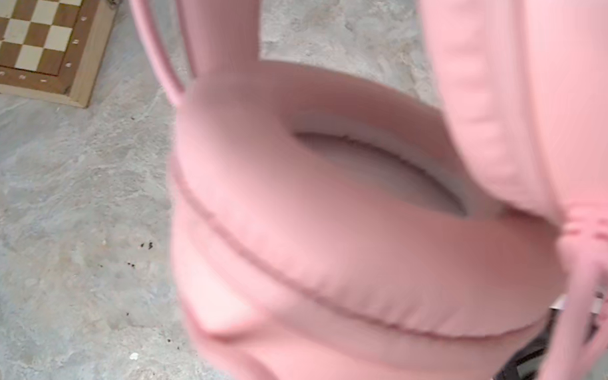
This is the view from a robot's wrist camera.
point (x=293, y=5) depth (centimetres): 51.5
point (x=134, y=95) z-depth (centimetres): 52.7
camera range to point (x=20, y=70) (centimetres): 52.6
point (x=82, y=0) z distance from camera (centimetres): 53.4
estimated depth of point (x=116, y=159) (centimetres): 51.2
depth at point (x=63, y=160) (centimetres): 52.5
